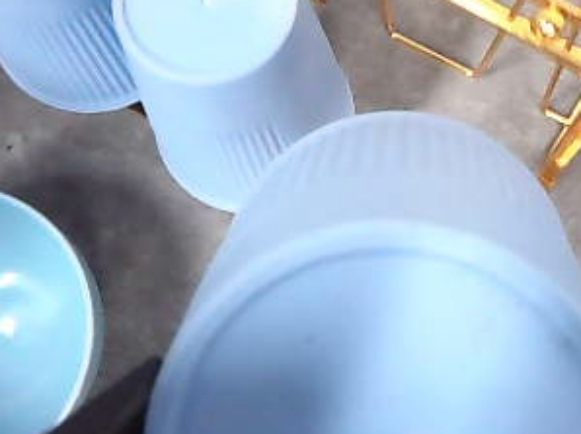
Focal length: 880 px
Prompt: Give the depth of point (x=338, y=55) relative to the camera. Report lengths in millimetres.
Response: approximately 412 millimetres

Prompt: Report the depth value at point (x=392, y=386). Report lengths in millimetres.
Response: approximately 98 millimetres

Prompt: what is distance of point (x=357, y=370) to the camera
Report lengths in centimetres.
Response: approximately 9.8 centimetres

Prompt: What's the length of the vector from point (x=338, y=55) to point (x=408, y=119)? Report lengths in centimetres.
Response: approximately 28.4 centimetres

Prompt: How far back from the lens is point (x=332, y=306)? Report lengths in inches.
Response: approximately 3.8 inches

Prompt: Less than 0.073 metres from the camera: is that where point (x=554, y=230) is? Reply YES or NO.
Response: NO

